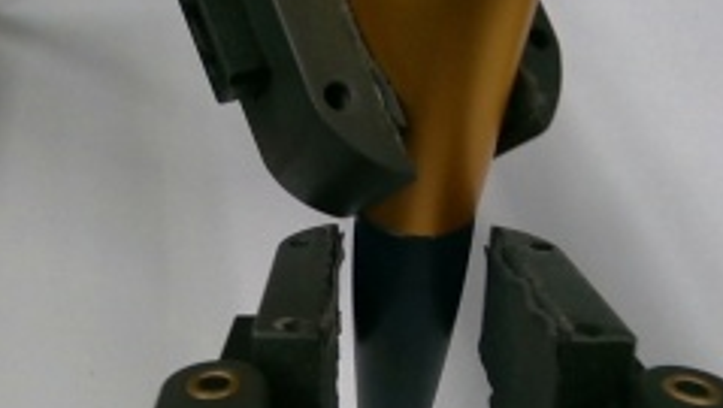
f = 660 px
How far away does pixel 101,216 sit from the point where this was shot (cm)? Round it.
23 centimetres
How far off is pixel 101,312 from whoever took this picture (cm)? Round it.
21 centimetres
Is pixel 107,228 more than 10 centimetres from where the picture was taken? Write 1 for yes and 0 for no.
1
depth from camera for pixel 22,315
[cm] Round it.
21 centimetres
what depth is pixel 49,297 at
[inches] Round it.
8 inches
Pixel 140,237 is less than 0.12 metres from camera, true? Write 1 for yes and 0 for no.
0
